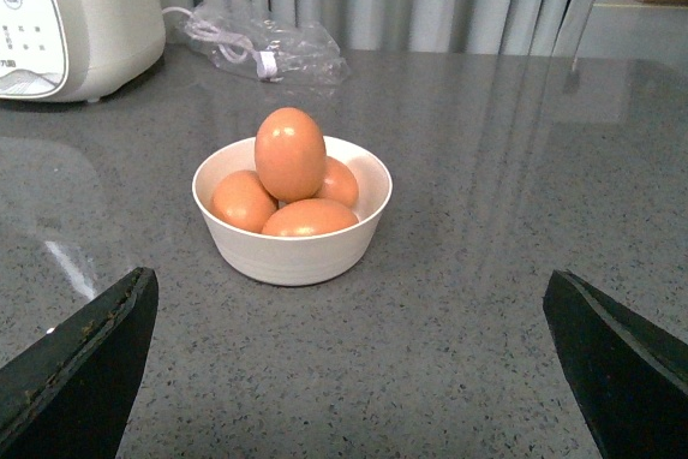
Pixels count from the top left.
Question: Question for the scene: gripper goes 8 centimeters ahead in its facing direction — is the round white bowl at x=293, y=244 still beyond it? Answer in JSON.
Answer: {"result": true}

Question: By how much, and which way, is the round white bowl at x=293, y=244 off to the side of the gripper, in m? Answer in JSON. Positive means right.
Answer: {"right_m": -0.014}

